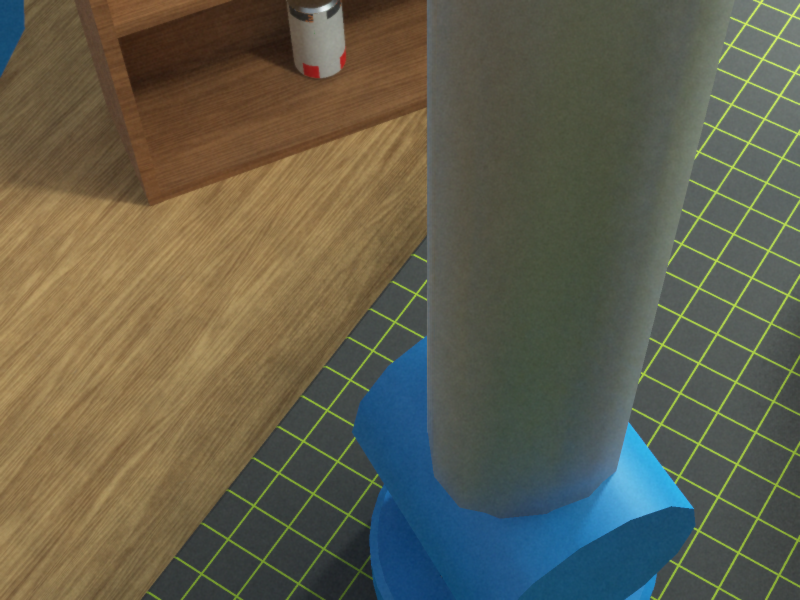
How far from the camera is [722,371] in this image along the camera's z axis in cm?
75.0

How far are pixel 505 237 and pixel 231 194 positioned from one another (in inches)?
51.39

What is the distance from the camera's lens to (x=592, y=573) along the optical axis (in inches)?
22.55

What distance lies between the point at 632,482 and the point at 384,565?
0.150m

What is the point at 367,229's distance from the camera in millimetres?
1648

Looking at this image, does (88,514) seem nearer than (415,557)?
No

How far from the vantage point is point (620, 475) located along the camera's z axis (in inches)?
22.06

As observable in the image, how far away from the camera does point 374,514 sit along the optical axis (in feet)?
2.216

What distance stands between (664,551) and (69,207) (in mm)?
1211

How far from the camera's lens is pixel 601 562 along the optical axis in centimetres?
56.8

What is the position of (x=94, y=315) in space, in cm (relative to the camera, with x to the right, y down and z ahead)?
(-34.9, 1.8, 159.3)

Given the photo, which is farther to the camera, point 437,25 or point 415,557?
point 415,557

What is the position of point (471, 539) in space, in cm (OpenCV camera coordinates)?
(2.9, 9.7, 56.4)

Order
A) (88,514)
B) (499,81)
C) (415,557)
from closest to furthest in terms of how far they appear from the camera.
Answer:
(499,81) → (415,557) → (88,514)

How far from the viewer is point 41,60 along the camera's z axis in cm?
181.1

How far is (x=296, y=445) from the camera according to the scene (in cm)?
73.3

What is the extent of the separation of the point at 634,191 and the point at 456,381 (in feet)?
0.429

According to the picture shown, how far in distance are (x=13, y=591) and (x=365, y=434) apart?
0.914 metres

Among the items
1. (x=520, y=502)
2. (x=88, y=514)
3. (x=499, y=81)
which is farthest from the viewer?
(x=88, y=514)

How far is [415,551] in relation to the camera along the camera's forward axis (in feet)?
2.170

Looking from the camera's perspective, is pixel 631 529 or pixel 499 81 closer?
pixel 499 81

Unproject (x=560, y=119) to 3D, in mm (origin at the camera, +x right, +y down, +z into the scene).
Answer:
(41, -46, 354)

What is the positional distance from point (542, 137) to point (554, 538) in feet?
0.753
